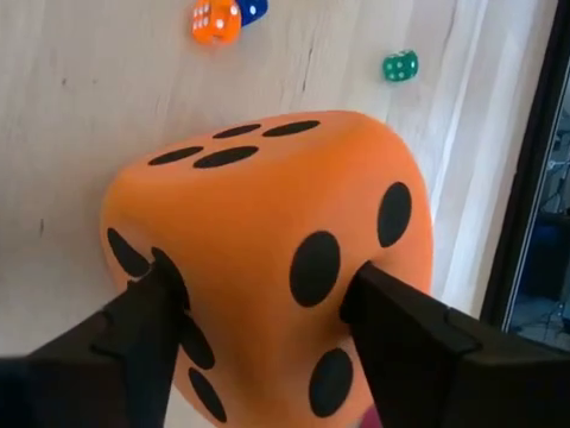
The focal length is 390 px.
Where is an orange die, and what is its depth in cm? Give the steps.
Position in the image: (216, 17)
Edges: (192, 21), (241, 21)
Apparent size = 241 - 192 = 49 px
True size ≈ 1.6 cm
Depth = focal length * true size / apparent size = 390 * 1.6 / 49 = 12.7 cm
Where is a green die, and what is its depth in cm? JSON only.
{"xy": [401, 63], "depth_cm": 18.5}
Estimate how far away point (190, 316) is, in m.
0.085
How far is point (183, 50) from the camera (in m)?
0.121
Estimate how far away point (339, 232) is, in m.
0.083
